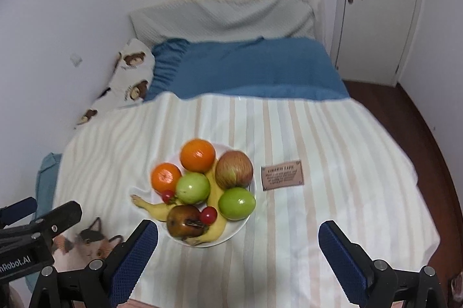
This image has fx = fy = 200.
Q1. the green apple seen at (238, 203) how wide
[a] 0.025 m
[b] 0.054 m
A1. b

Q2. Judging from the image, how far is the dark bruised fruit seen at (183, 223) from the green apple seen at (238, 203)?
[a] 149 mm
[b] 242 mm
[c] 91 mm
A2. c

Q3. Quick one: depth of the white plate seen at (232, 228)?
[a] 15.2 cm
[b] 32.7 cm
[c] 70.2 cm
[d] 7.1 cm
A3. b

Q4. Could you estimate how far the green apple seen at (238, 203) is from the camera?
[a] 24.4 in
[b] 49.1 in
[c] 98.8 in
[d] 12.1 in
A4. d

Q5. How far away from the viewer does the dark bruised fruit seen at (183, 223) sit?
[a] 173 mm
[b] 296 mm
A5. b

